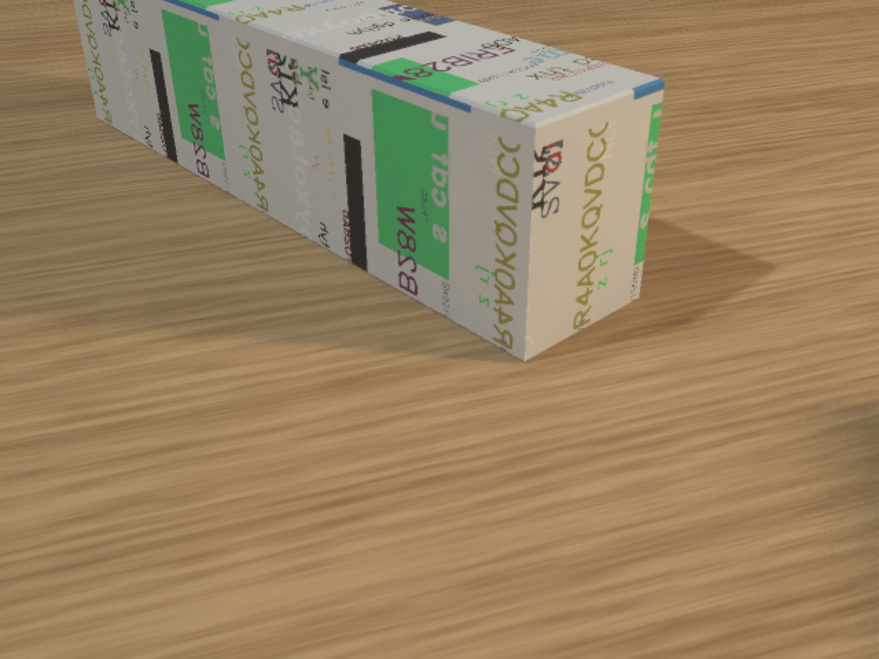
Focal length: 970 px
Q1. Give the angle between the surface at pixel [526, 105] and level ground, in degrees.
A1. Around 0 deg

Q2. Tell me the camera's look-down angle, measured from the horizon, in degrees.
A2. Around 33 deg

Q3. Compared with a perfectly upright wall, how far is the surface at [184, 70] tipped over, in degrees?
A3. Around 0 deg

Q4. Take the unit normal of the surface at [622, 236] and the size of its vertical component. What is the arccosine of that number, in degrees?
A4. Around 90 deg

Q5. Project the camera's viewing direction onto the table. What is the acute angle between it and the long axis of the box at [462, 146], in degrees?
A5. Around 42 deg

